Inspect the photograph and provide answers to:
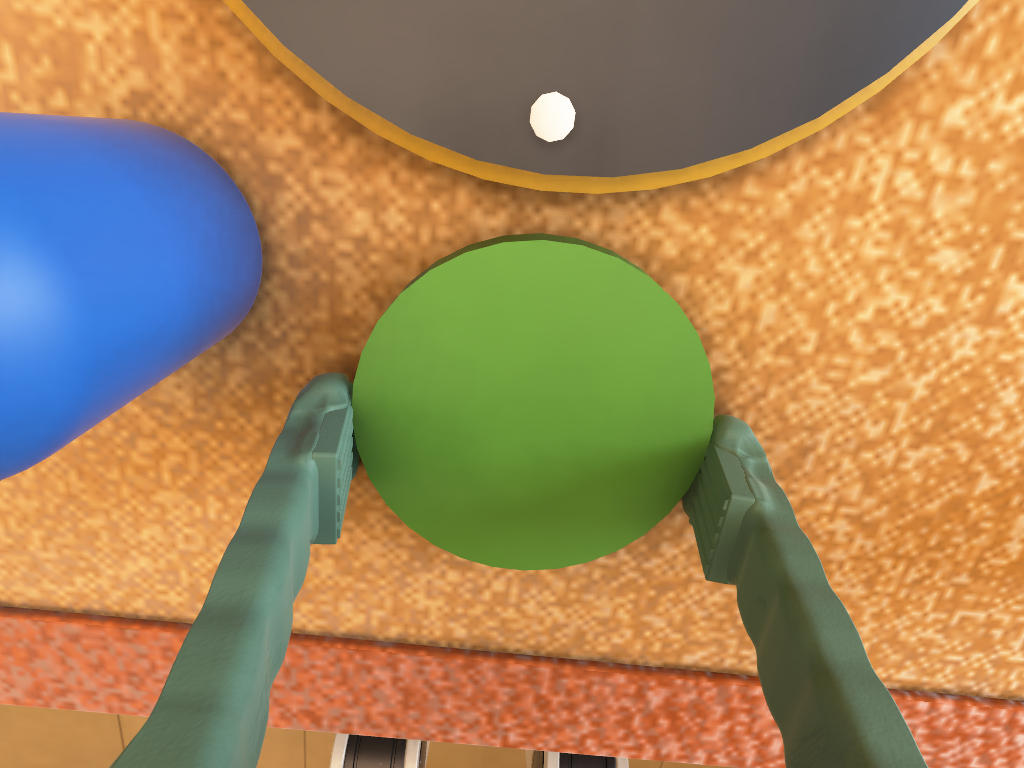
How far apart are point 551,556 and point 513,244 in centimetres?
9.2

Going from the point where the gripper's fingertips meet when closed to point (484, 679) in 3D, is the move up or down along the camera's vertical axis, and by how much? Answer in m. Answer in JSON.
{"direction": "down", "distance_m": 0.086}

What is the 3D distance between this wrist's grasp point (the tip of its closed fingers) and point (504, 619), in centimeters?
7.2

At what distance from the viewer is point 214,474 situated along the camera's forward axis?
0.187m

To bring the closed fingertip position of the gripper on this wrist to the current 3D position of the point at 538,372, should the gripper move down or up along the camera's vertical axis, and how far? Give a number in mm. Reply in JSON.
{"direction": "up", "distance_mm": 21}

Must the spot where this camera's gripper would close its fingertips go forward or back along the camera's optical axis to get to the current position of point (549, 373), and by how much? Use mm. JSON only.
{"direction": "back", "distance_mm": 18}

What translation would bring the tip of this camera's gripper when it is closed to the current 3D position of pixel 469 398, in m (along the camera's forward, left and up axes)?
(-0.016, 0.016, 0.014)

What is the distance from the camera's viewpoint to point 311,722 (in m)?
0.221

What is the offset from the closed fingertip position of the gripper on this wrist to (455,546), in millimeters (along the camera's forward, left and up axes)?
(2, 21, -30)

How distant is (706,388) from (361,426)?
93 mm

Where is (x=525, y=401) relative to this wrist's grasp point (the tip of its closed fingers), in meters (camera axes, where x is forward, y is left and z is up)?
(-0.015, 0.001, 0.014)

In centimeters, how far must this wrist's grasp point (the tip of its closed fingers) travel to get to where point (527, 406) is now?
1.9

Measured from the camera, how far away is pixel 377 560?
199mm

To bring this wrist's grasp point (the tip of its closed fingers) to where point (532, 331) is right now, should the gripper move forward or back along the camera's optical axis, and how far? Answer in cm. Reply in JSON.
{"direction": "back", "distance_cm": 2.3}

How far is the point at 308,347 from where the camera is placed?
17.2 centimetres

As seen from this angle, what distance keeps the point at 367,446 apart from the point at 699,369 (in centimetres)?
9.2

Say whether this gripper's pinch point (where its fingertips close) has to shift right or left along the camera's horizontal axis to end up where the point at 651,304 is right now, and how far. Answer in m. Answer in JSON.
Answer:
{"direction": "right", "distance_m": 0.031}

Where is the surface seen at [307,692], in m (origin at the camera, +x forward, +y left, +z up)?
(0.215, 0.073, -0.110)

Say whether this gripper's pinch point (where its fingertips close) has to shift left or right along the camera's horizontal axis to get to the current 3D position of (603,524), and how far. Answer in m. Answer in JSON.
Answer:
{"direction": "right", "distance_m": 0.022}

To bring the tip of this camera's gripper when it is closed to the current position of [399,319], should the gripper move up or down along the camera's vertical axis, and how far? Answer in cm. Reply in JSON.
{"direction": "up", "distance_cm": 3.5}
